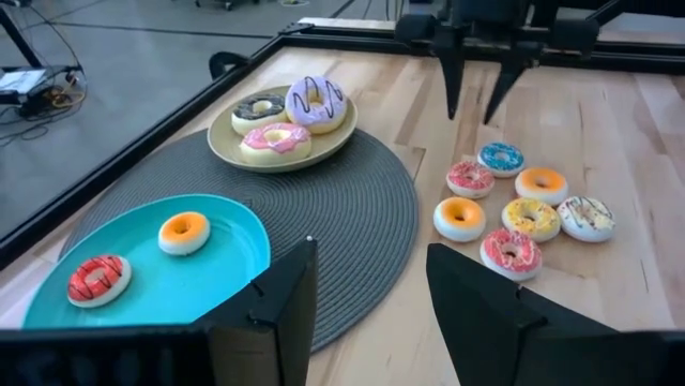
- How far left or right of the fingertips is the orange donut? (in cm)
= left by 17.2
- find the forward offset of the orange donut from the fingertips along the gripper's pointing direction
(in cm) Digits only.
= 21.2
